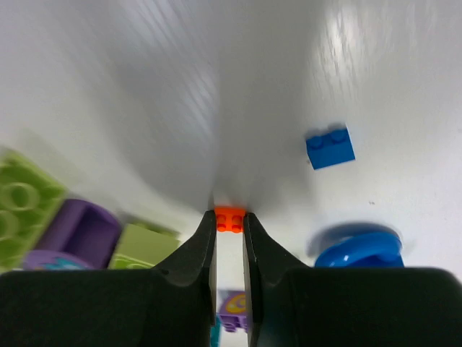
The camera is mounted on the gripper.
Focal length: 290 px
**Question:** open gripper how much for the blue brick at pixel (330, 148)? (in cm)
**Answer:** roughly 1.5 centimeters

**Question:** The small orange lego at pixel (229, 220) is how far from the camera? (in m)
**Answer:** Maybe 0.146 meters.

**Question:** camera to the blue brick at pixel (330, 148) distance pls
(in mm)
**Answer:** Estimated at 104 millimeters.

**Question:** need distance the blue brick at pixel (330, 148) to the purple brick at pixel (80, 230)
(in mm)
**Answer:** Around 128 millimeters.

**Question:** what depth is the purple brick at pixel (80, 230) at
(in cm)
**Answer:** Depth: 14.6 centimeters.

